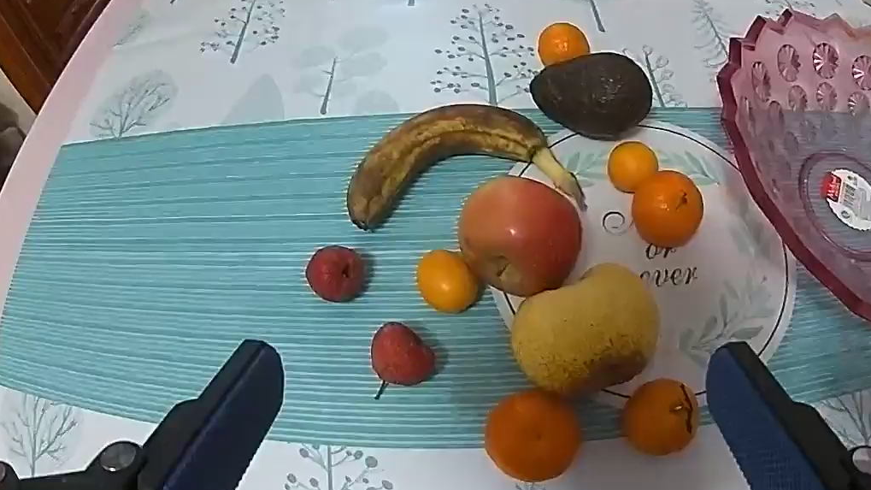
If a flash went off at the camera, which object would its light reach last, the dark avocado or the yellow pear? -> the dark avocado
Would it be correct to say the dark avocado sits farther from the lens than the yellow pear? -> yes
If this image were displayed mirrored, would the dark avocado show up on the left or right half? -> left
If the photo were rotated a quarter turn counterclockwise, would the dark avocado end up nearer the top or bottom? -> top
